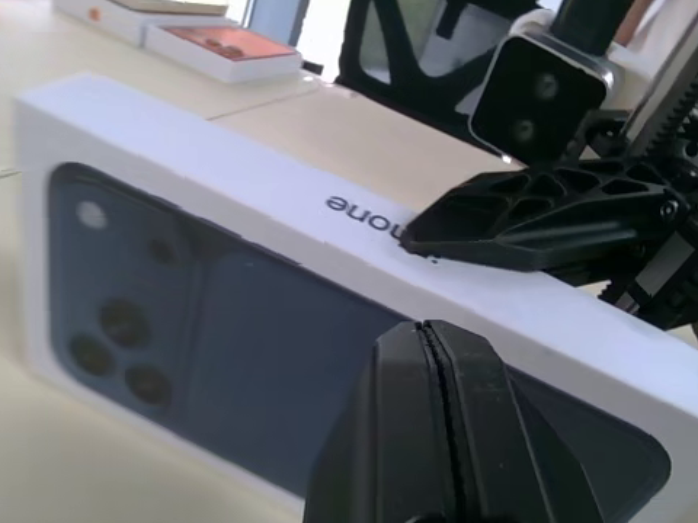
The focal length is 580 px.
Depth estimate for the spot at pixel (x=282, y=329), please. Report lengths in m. Approx. 0.136 m
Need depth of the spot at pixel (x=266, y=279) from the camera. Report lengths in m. Approx. 0.132 m
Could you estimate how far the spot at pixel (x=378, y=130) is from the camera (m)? Approx. 0.570 m
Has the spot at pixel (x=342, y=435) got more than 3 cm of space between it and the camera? Yep
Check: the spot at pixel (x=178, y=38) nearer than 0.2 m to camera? Nope
